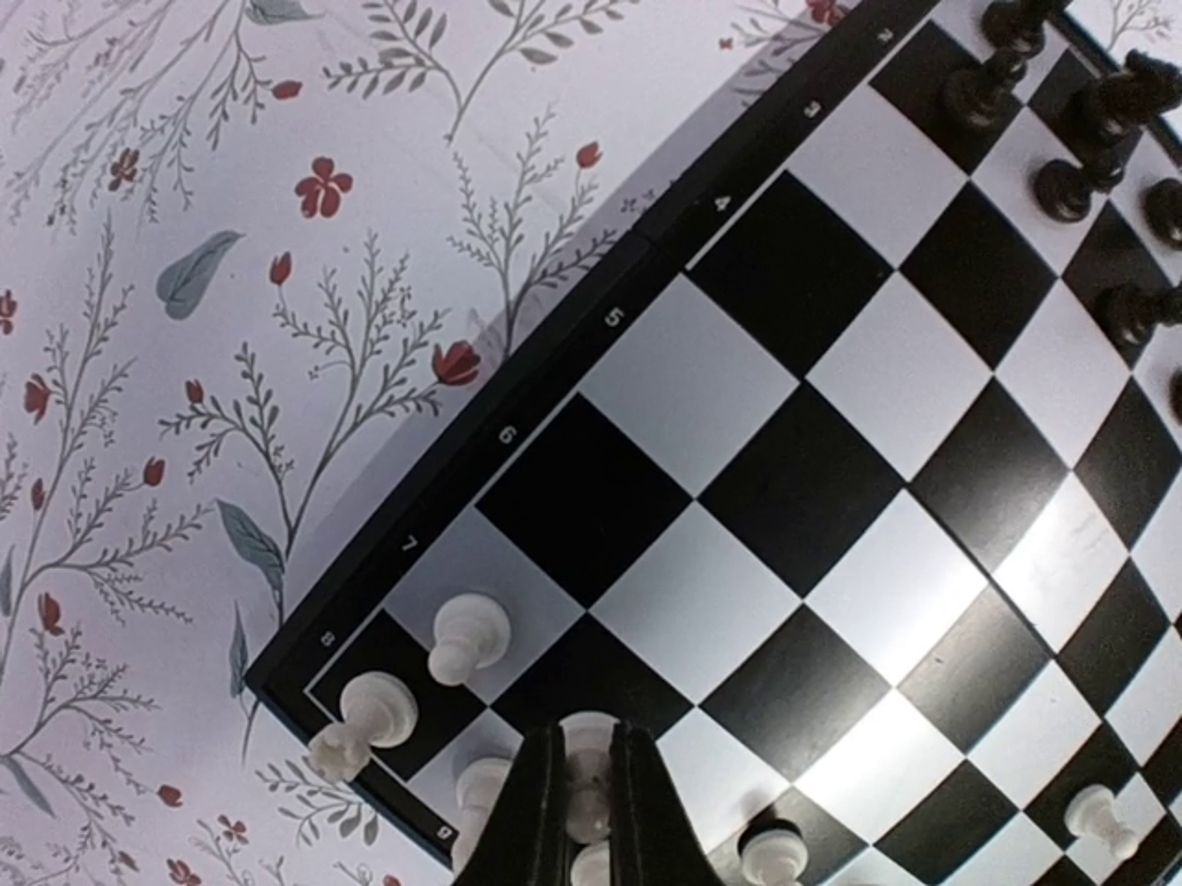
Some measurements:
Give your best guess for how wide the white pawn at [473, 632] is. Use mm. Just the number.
15
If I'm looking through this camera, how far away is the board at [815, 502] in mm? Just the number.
121
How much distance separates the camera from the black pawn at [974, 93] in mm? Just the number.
108
